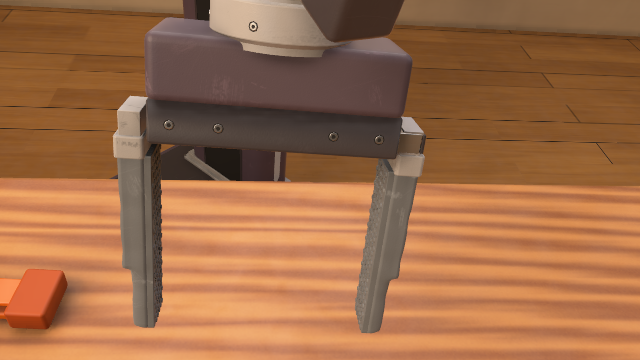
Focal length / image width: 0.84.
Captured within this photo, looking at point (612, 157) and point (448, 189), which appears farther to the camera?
point (612, 157)

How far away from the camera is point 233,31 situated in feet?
0.710

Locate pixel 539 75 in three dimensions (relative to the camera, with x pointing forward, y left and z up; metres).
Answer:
(2.409, -0.976, 0.465)

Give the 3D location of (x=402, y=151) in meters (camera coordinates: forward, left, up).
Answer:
(0.257, -0.039, 0.014)

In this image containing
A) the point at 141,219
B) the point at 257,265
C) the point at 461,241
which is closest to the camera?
the point at 141,219

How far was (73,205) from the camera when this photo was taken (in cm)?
52.0

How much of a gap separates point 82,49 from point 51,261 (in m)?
2.002

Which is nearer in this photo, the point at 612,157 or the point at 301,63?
the point at 301,63

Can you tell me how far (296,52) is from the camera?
0.218 m

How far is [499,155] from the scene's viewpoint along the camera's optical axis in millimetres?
1921

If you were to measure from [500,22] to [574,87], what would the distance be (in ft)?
1.879

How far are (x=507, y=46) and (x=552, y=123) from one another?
2.127ft

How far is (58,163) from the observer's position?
168.1 centimetres

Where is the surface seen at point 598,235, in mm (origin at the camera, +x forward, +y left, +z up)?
(554, -285, -57)

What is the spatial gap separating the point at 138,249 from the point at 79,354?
19.2 cm

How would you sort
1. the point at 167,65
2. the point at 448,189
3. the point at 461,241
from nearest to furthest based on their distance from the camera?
the point at 167,65
the point at 461,241
the point at 448,189

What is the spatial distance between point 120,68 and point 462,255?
1.936 metres

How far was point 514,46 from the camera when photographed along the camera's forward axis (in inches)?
102.90

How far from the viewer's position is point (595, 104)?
88.87 inches

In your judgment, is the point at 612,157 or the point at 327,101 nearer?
the point at 327,101

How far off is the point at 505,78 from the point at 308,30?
232.7 centimetres

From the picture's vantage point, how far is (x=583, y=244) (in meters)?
0.542

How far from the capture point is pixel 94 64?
2144 millimetres
